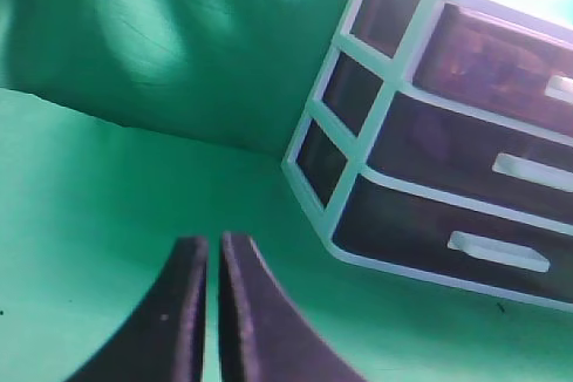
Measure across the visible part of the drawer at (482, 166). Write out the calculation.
True span ~ 7.8 cm
Opposite edges: (473, 196), (495, 125)
Apparent span = sqrt((495 - 473)**2 + (196 - 125)**2) = 74 px
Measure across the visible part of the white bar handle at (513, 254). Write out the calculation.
True span ~ 11.1 cm
Opposite edges: (449, 240), (548, 262)
Apparent span = sqrt((548 - 449)**2 + (262 - 240)**2) = 101 px
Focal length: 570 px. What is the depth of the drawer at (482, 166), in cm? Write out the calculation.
Depth = focal length * true span / apparent span = 570 * 7.8 / 74 = 60.1 cm
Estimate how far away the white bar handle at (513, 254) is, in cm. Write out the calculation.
Depth = focal length * true span / apparent span = 570 * 11.1 / 101 = 62.6 cm
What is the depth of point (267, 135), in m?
0.802
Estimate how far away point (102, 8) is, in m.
0.694
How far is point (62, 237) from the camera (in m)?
0.481
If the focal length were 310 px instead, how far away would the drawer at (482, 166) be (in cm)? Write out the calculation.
Depth = focal length * true span / apparent span = 310 * 7.8 / 74 = 32.7 cm
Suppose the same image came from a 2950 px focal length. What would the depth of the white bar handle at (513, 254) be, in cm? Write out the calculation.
Depth = focal length * true span / apparent span = 2950 * 11.1 / 101 = 324.2 cm
